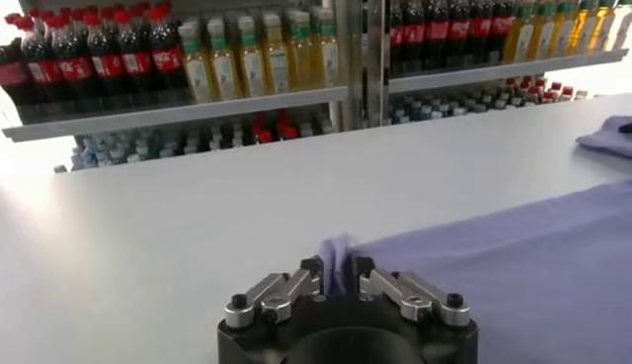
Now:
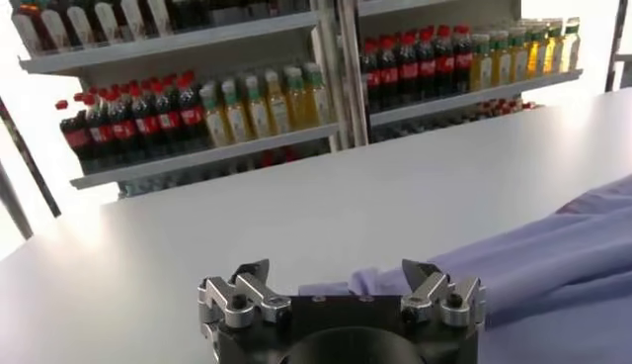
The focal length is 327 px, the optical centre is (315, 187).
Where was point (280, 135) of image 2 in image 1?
[278, 94]
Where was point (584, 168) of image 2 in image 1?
out of view
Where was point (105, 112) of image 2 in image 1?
[48, 43]
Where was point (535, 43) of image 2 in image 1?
[584, 11]
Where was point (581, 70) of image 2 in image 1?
[626, 51]
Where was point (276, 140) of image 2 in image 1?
[272, 101]
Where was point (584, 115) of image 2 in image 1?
out of view
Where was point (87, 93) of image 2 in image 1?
[26, 15]
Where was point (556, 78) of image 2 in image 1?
[597, 58]
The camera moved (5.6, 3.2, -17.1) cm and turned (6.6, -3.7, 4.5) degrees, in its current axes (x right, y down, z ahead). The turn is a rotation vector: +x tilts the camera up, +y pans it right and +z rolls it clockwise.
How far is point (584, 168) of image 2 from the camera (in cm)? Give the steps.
Same point in image 1: out of view, so can't triangulate
Estimated depth ≈ 40.4 cm
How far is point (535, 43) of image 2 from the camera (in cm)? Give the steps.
Same point in image 1: (584, 11)
Lens distortion: small
Corrected for the turn = (584, 11) rotated by (-6.6, 3.7, -4.5) degrees = (591, 28)
Parallax in x = 591 - 535 = 56 px
Pixels from centre = 591 - 315 = 276 px
Depth = (focal length × move right - pixels from centre × move ahead) / parallax = (327 × 5.6 - 276 × (-17.1)) / 56 = (1831.2 - (-4719.6)) / 56 = 6550.8 / 56 = 117.0 cm
